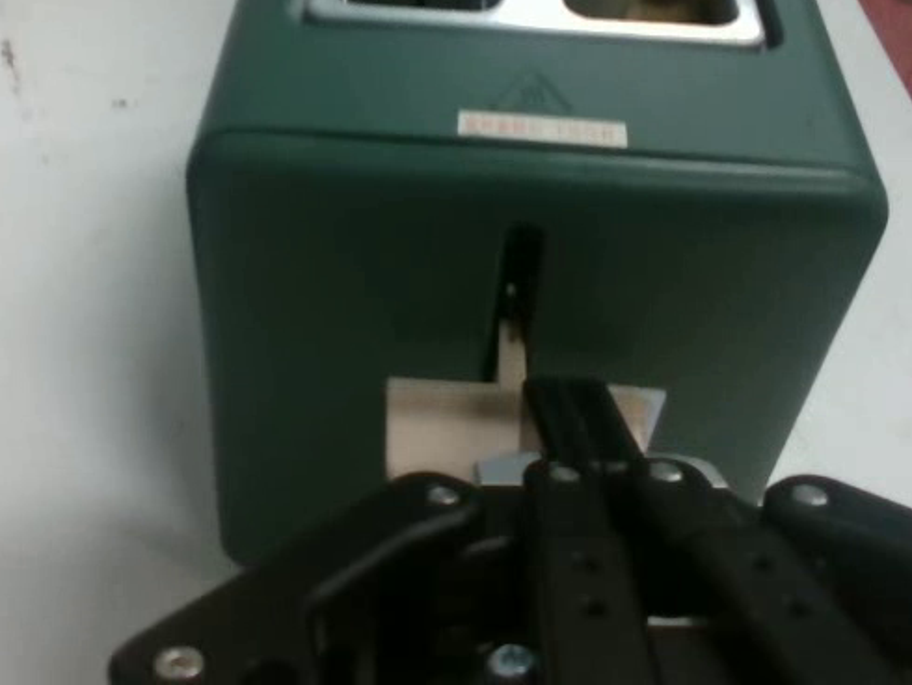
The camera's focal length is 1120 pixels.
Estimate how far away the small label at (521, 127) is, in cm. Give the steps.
Actual span ≈ 2.9 cm
Edges: (459, 123), (626, 134)
Span in pixels = √((626 − 459)² + (134 − 123)²) = 167 px
Distance = focal length × actual span ÷ span in pixels = 1120 × 2.9 ÷ 167 = 19.4 cm
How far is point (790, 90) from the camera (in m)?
0.21
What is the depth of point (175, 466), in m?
0.32
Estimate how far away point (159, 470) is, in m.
0.31
